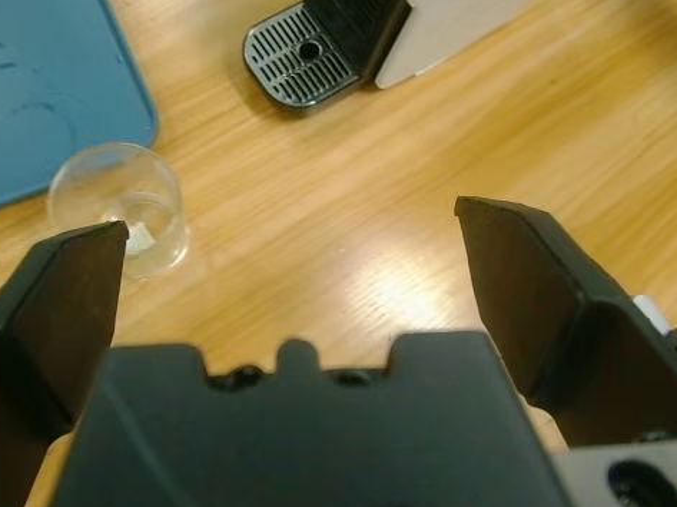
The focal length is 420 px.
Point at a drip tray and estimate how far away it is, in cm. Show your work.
Location: (294, 58)
Edges: (265, 20), (324, 99)
Span in pixels = sqrt((324 - 265)^2 + (99 - 20)^2) = 99 px
Physical span ≈ 8.2 cm
Depth = focal length * physical span / span in pixels = 420 * 8.2 / 99 = 34.8 cm
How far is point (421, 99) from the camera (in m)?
0.38
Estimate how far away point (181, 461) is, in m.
0.04
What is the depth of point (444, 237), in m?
0.36
